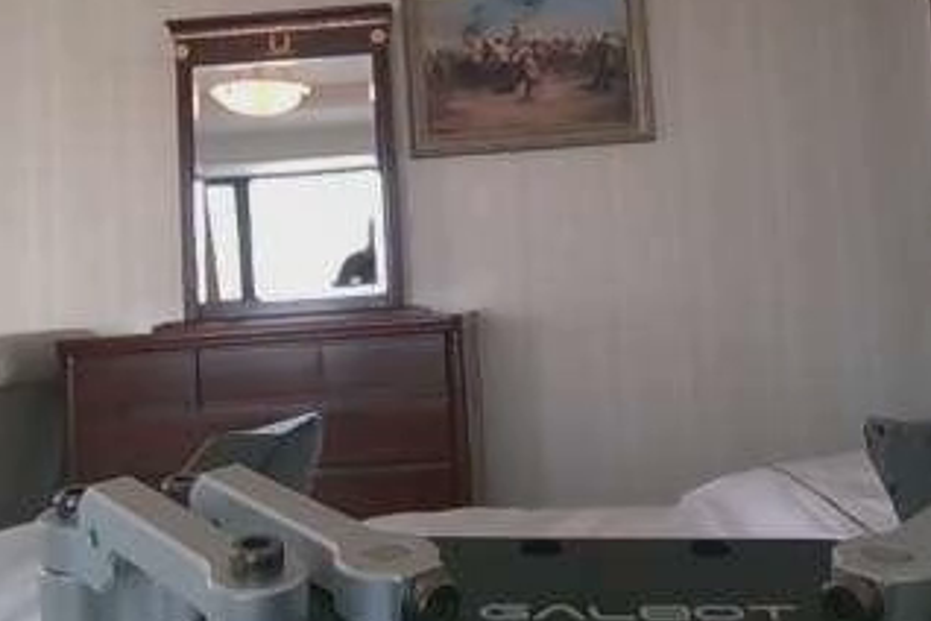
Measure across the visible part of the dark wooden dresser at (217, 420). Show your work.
Actual span ≈ 112.1 cm
Edges: (69, 428), (478, 406)
Span in pixels = √((478 - 69)² + (428 - 406)²) = 410 px
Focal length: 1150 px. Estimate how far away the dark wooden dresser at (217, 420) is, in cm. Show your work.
Depth = focal length × actual span / span in pixels = 1150 × 112.1 / 410 = 314.4 cm
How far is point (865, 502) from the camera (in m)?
1.194
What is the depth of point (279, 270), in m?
3.565
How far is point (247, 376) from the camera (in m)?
3.120
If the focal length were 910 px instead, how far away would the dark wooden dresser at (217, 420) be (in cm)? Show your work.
Depth = focal length × actual span / span in pixels = 910 × 112.1 / 410 = 248.8 cm
